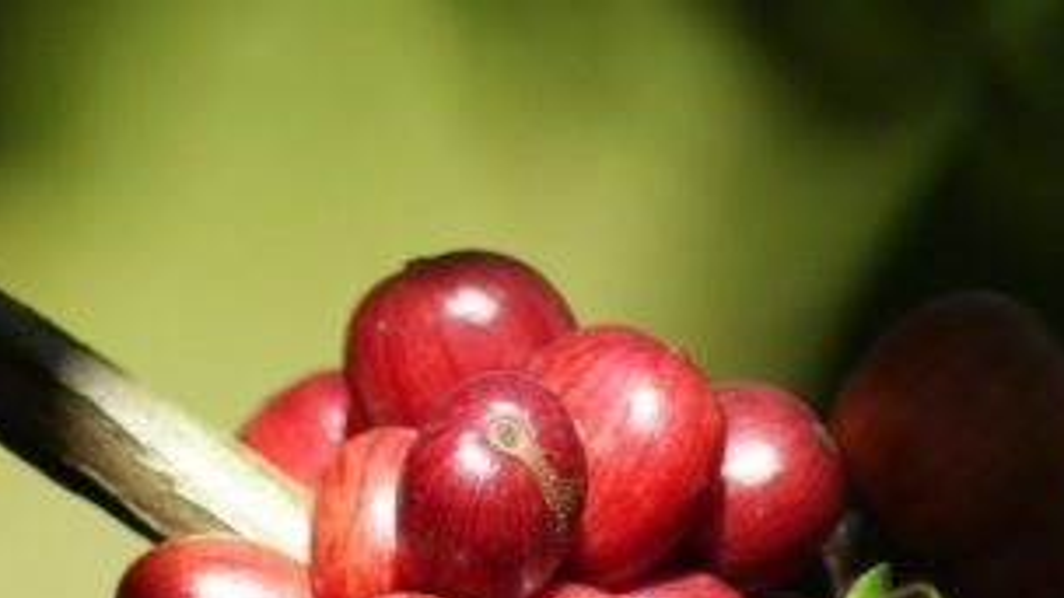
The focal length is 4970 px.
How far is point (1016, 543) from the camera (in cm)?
30.5
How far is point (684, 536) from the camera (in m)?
0.29
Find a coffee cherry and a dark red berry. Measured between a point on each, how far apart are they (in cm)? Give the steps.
Coffee cherry: pixel (960, 421), depth ≈ 30.0 cm
Dark red berry: pixel (446, 330), depth ≈ 29.7 cm
Gap across the image ≈ 3.2 cm
Depth gap = 30.0 - 29.7 = 0.3 cm
Straight-line distance = √(gap across the image² + depth gap²) = √(3.2² + 0.3²) = 3.2 cm
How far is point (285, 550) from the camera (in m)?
0.29
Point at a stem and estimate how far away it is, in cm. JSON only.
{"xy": [5, 361], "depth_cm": 28.1}
